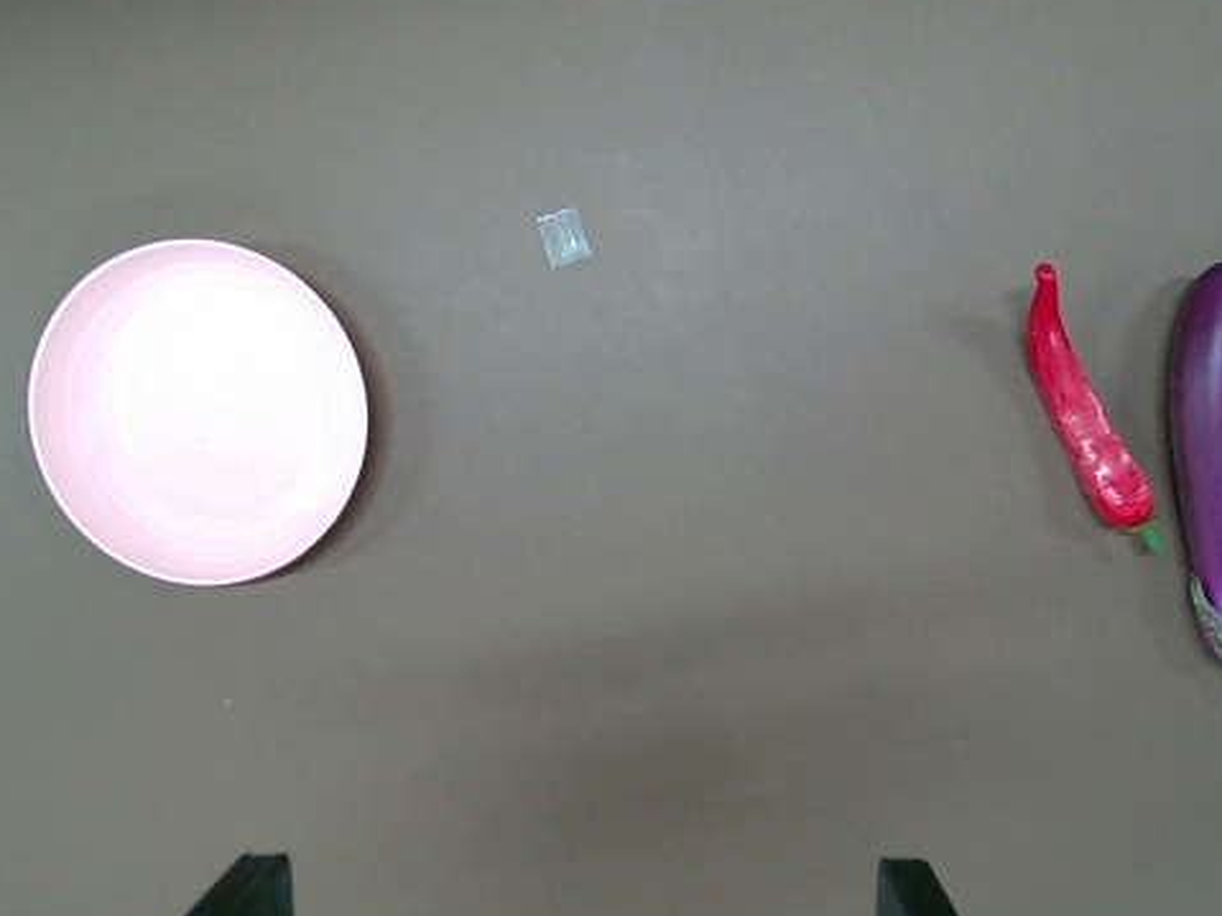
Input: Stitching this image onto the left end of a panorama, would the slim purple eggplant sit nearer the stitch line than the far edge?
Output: yes
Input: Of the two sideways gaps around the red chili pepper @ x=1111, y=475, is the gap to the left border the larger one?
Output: yes
